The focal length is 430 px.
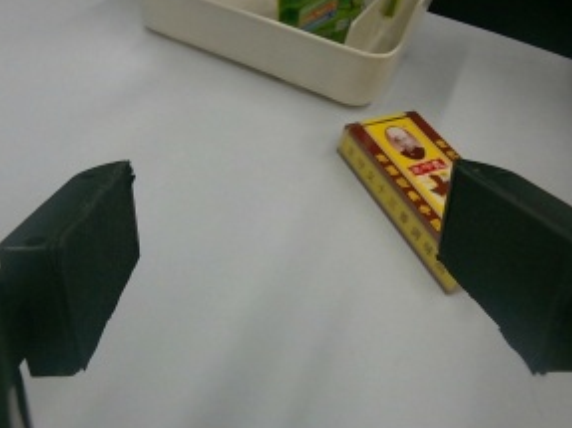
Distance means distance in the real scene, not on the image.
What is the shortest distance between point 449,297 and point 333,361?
78mm

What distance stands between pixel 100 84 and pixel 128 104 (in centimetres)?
3.2

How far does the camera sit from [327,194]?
0.27 meters

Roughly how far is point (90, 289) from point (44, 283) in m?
0.01

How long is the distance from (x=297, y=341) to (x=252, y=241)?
0.06m

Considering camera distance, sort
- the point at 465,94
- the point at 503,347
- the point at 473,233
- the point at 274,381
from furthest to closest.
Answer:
the point at 465,94, the point at 503,347, the point at 274,381, the point at 473,233

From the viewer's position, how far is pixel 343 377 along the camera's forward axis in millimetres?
199

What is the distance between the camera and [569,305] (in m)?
0.08

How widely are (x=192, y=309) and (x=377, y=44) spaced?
0.889 ft

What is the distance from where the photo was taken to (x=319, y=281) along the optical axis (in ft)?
0.76

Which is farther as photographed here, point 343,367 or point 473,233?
point 343,367

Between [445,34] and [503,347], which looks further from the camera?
[445,34]

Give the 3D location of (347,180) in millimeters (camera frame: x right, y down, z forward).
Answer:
(40, -22, 284)

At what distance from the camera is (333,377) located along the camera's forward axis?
0.20m

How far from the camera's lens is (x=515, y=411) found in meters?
0.20

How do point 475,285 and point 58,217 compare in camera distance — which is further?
point 475,285

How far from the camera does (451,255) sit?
0.10 meters

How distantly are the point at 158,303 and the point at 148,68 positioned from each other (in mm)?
206

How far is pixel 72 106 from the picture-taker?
288mm

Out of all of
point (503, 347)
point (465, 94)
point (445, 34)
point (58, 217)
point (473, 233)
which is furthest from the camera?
point (445, 34)

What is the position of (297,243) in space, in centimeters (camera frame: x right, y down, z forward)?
(0.6, 1.7, 24.5)

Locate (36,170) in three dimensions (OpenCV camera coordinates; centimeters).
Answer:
(-14.8, -2.6, 24.7)

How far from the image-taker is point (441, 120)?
0.35 m
